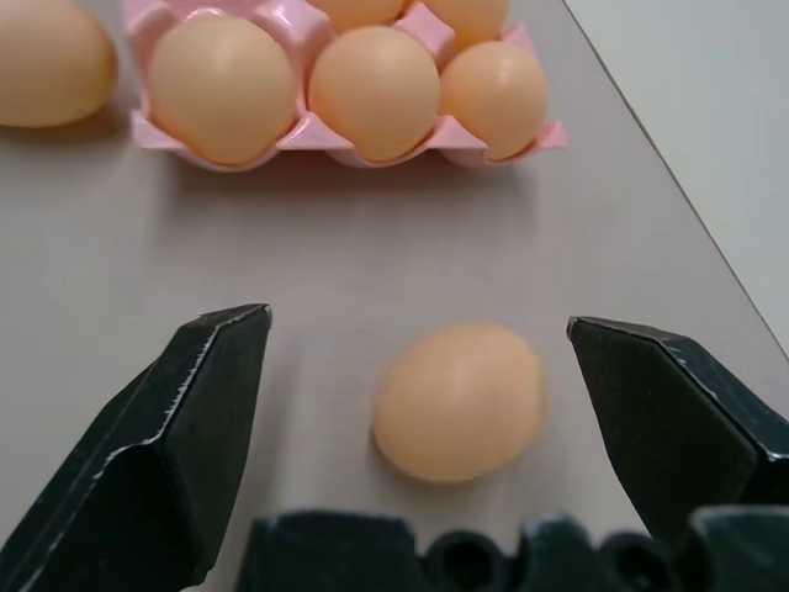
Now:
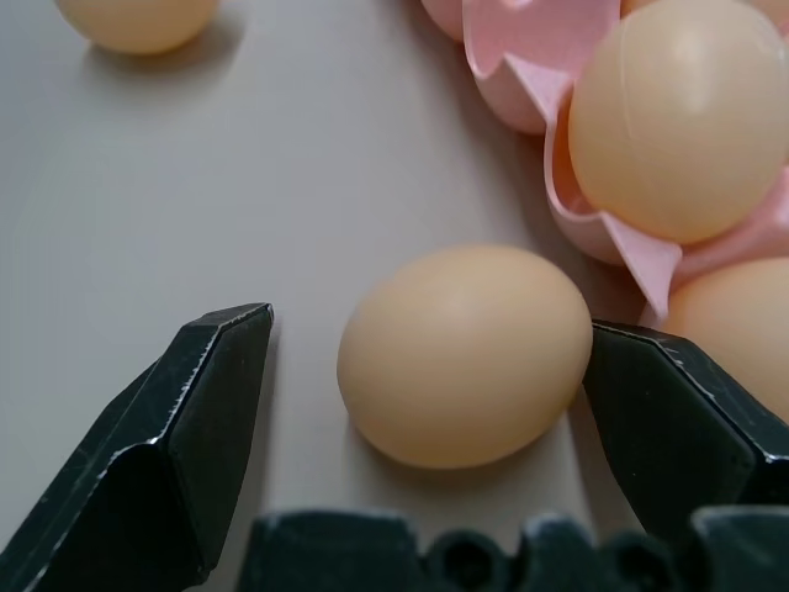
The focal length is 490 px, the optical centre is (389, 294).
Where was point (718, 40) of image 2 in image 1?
out of view
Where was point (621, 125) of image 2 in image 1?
out of view
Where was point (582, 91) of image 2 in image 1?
out of view
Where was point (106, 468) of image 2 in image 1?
on the gripper
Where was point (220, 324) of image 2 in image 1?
on the gripper
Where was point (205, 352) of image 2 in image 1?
on the gripper
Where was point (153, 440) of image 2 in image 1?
on the gripper
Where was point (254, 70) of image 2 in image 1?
out of view
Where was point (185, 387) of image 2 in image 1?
on the gripper
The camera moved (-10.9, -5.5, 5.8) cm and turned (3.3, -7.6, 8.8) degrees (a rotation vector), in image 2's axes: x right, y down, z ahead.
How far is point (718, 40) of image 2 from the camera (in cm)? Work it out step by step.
In image 1: out of view, so can't triangulate
Depth by eye ≈ 8.6 cm
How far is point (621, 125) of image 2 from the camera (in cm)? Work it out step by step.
In image 1: out of view, so can't triangulate
Depth by eye ≈ 8.9 cm
